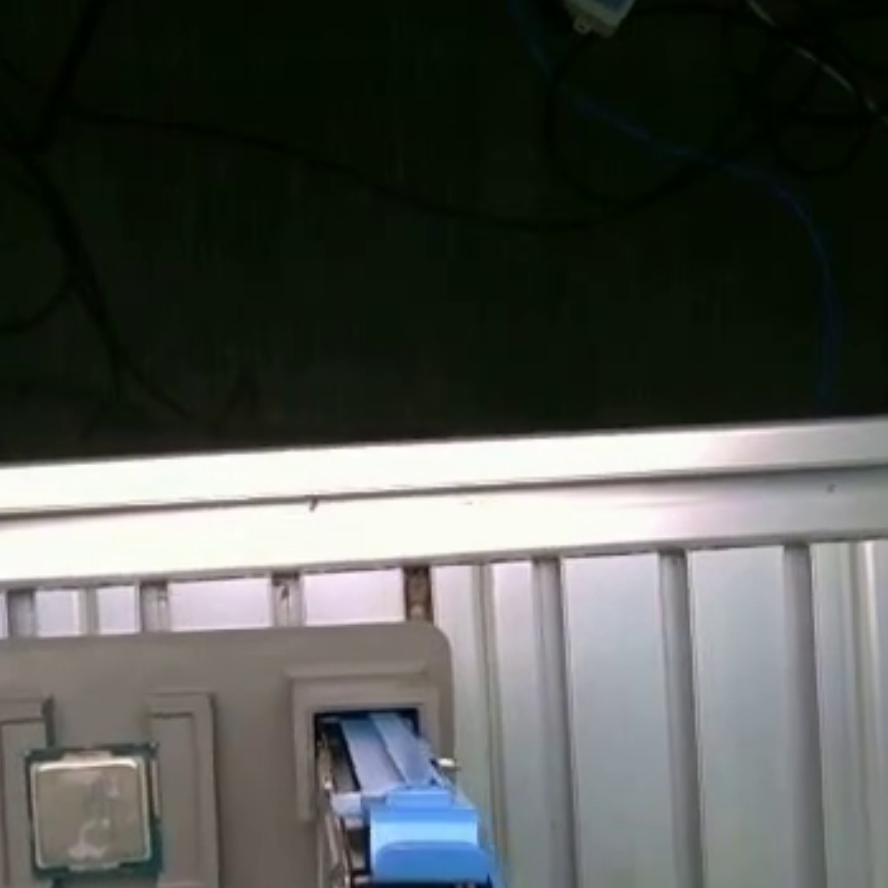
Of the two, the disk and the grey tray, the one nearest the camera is the disk.
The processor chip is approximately 3.5 cm in width.
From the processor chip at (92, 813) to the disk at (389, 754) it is 10.5 cm.
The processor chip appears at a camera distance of 28.1 cm.
